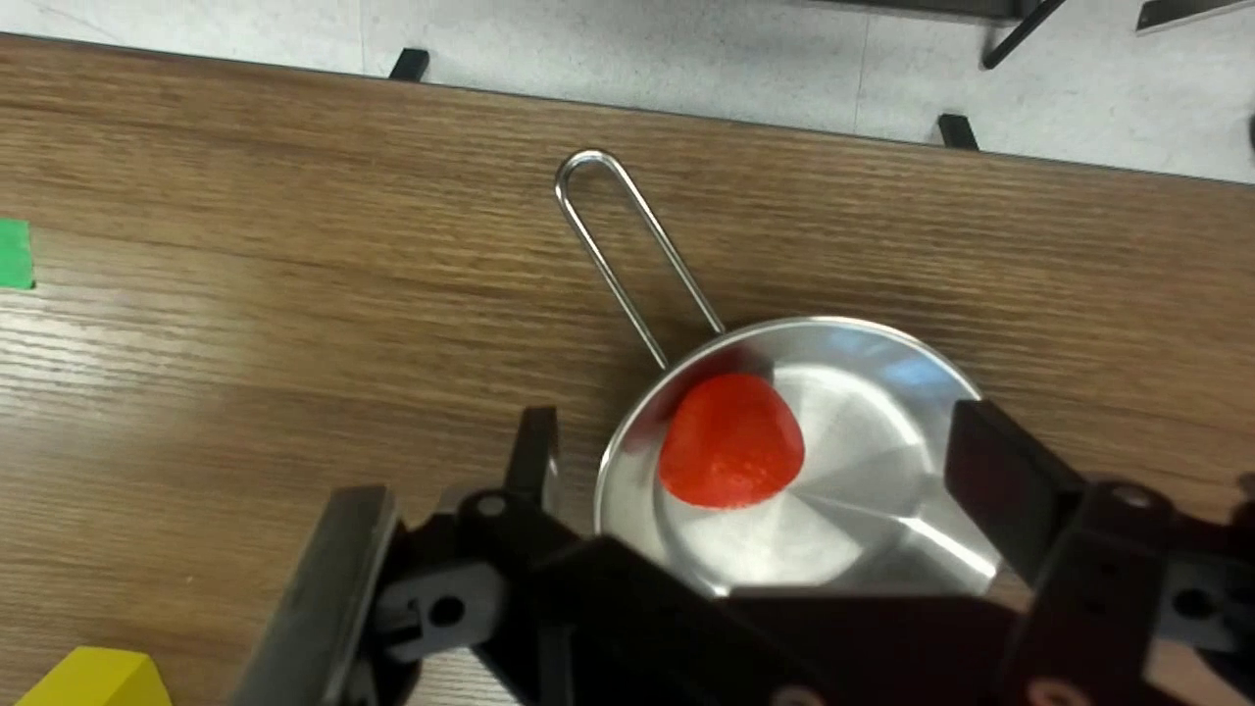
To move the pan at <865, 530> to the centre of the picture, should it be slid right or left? left
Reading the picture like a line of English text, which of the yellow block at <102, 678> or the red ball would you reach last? the red ball
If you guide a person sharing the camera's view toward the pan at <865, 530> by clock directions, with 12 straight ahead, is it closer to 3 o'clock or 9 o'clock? 3 o'clock
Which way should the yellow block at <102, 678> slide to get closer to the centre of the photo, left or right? right
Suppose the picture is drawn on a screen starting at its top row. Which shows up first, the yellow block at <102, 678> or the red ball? the red ball
